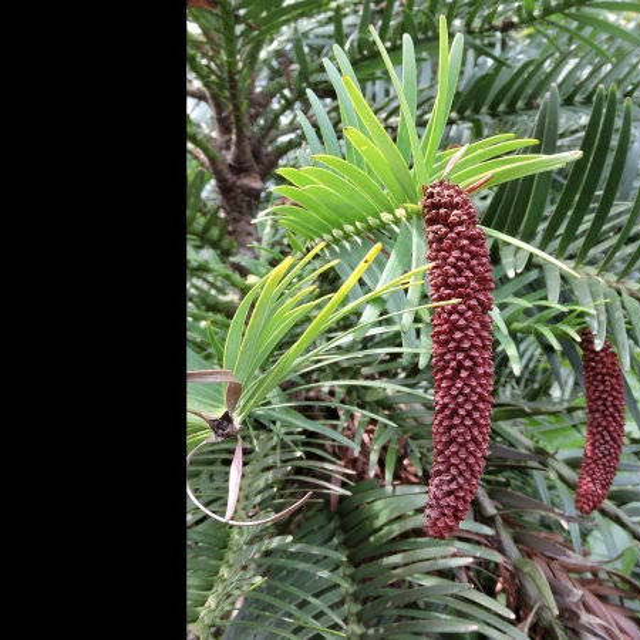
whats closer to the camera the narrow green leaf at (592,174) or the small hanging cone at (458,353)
the small hanging cone
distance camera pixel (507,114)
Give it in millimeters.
about 556 mm
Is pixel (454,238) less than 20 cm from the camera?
no
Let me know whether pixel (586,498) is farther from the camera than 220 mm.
yes
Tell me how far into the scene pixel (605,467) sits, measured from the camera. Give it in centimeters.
about 40.6 cm
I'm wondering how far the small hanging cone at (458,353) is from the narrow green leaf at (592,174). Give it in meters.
about 0.130 m
